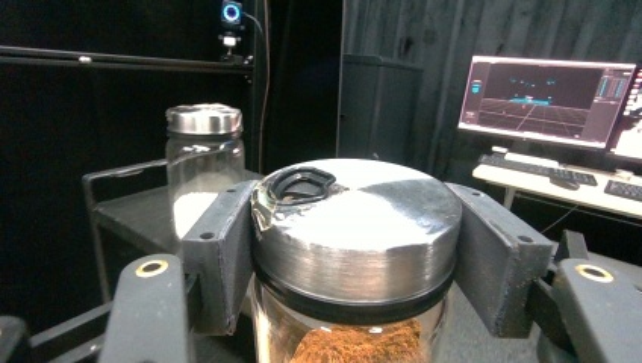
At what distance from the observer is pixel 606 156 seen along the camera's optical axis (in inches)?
69.40

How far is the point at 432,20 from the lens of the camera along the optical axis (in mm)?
2297

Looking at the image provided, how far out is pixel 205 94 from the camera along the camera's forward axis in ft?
4.101

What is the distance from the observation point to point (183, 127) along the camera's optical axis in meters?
0.226

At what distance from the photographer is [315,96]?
4.193ft

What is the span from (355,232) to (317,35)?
1267mm

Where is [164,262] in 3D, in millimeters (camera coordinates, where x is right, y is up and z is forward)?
(-33, -17, 69)

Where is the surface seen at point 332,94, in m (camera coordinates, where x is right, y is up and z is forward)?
(0.045, 0.327, 1.241)

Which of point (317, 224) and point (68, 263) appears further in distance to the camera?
point (68, 263)

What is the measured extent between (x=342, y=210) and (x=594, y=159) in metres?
2.285

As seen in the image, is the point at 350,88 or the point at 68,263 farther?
the point at 350,88

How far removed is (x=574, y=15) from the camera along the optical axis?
1.843 meters

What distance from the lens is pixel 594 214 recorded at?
1767 millimetres

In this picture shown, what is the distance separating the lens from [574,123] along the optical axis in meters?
1.755

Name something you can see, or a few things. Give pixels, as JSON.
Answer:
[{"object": "brown-powder glass jar", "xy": [356, 341]}]

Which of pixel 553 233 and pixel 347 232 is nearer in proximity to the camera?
pixel 347 232

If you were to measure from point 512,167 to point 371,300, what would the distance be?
6.319 ft

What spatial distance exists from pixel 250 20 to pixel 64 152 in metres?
0.793
